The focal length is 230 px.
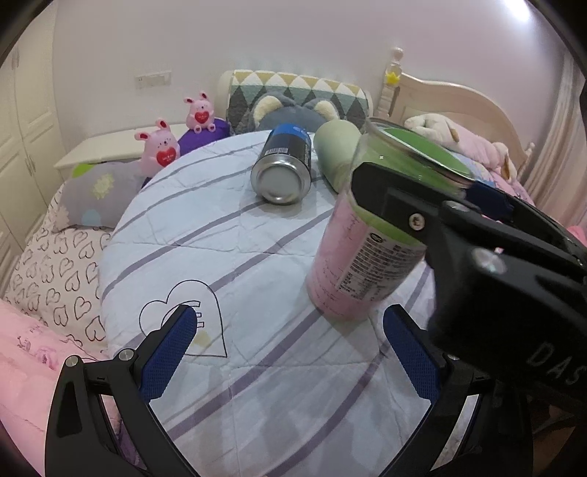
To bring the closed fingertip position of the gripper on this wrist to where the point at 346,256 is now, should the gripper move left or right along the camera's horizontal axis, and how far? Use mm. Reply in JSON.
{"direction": "right", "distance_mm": 33}

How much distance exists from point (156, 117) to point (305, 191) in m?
1.286

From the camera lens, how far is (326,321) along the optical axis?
157 mm

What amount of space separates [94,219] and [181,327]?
0.944 metres

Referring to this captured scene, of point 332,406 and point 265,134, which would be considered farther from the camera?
point 265,134

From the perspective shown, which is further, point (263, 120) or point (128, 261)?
point (263, 120)

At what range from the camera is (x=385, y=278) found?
0.393 feet

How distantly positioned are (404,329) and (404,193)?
5.8 cm

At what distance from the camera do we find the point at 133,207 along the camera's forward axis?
0.215 meters

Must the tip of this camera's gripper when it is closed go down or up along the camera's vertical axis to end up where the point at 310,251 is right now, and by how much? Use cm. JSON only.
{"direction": "up", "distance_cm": 2.6}

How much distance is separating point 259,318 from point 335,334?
0.056 metres

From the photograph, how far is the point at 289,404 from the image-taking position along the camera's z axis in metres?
0.112

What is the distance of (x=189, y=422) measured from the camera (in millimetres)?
93

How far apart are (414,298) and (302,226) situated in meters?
0.130

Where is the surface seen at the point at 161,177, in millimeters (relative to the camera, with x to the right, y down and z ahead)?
(-170, -87, 262)

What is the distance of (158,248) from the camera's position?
17.9cm

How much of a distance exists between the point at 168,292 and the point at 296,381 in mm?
112

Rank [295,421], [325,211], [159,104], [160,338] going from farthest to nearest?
[159,104] > [325,211] > [295,421] > [160,338]

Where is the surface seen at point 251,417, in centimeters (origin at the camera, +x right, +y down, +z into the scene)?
(-2.2, 10.4, 10.3)

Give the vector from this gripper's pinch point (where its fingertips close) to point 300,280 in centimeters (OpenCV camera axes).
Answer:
(1.0, -0.4, 5.0)

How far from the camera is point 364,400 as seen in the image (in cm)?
11.6

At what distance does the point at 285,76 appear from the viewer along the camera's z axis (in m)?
0.855

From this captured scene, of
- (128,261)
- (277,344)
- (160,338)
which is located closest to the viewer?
(160,338)

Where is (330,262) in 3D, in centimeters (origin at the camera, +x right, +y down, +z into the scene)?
(2.6, 1.3, 13.7)

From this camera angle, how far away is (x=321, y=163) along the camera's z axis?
290 mm

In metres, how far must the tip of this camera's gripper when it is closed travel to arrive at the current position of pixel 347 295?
0.039

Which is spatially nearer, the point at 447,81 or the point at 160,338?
the point at 160,338
